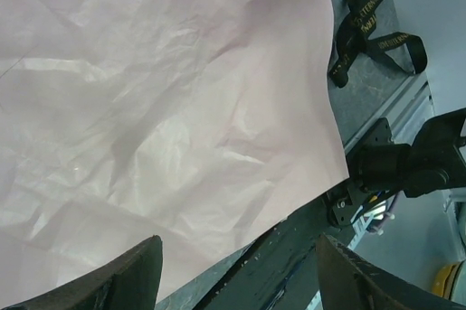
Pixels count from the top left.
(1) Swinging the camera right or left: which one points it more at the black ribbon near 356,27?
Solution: right
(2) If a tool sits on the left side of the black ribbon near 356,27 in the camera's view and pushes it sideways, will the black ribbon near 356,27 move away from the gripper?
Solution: yes
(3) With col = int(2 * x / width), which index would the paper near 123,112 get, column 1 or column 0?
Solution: column 0
